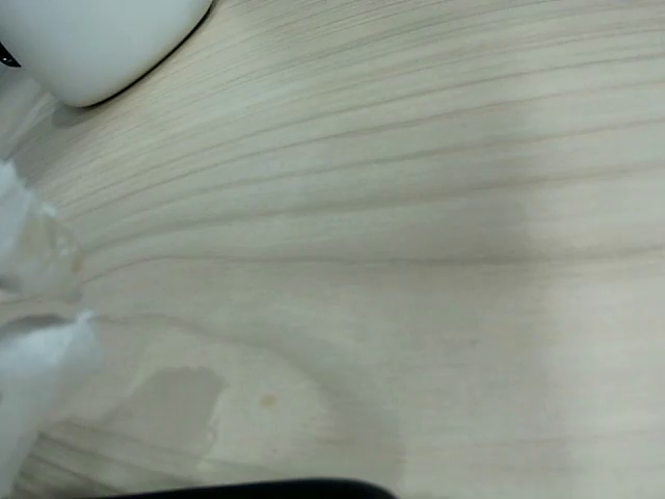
### Please report the distance between the lens and the spot at (348,113). Roughly is fine.
approx. 5 in

### Work out how far the spot at (435,394) is from the camera's viewpoint. Roughly is fine.
approx. 3 in

### Work out which of the spot at (589,394) and the spot at (307,220) is closer to the camera.
the spot at (589,394)

### What's the distance to the spot at (609,34) from the camera position? Roughly is fine.
approx. 4 in

### The spot at (76,49) is how far from the camera? Roughly is fine.
approx. 6 in

### What distance is there between the spot at (609,34) and the spot at (549,396)? Roughly is fine.
approx. 3 in

